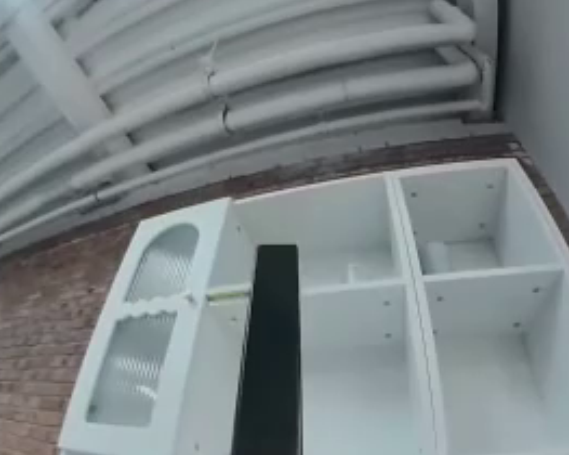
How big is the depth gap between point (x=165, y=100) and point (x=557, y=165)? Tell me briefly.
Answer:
I'd say 340 mm.
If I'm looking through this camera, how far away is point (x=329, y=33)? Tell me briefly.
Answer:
Approximately 1437 mm.
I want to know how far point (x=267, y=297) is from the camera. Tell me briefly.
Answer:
That's 108 mm.
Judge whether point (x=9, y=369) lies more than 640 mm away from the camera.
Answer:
yep
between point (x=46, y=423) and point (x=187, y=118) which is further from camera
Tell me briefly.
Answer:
Point (x=187, y=118) is farther.
